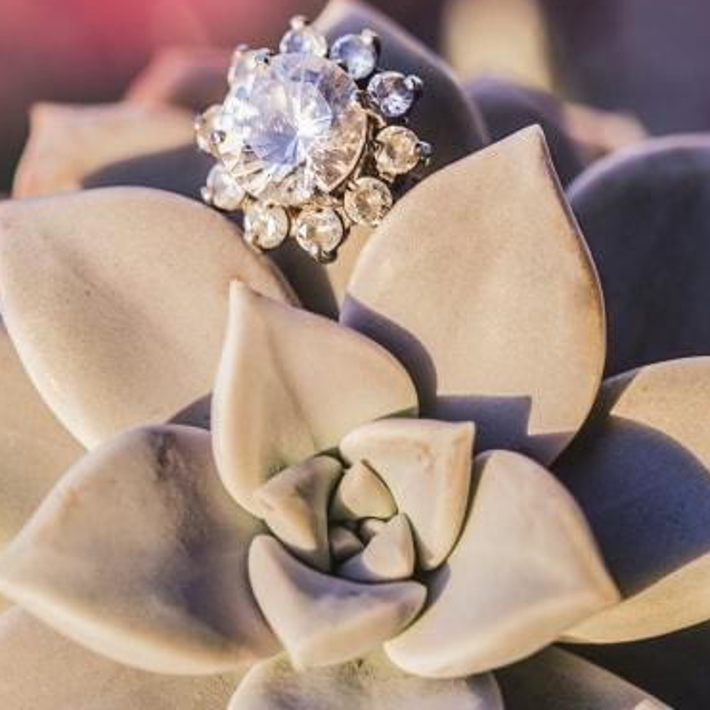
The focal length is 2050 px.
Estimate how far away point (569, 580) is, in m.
0.118
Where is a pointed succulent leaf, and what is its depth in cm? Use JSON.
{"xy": [487, 297], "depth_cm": 13.3}
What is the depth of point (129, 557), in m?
0.123
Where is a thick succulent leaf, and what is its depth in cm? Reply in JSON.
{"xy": [709, 485], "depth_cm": 13.0}
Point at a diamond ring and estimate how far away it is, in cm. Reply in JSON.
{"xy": [310, 138], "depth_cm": 14.1}
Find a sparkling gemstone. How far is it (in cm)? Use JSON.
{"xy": [291, 129], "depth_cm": 14.1}
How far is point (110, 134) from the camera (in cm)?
15.1
